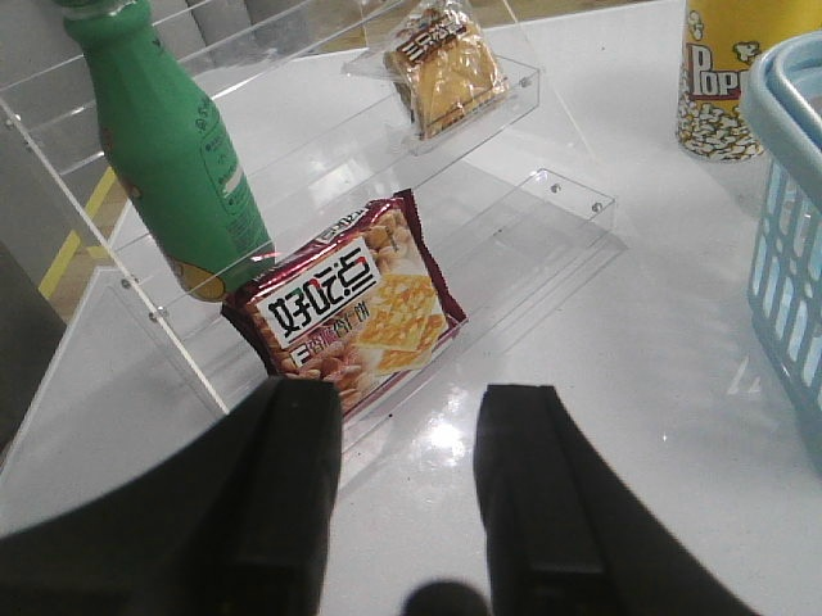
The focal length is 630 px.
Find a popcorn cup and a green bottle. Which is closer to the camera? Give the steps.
Popcorn cup: at (726, 32), depth: about 50.4 cm
Green bottle: at (167, 144), depth: about 33.4 cm
Compare the depths: 33.4 < 50.4
Closer: green bottle
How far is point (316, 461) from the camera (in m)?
0.090
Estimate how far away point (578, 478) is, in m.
0.087
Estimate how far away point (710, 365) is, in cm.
44.0
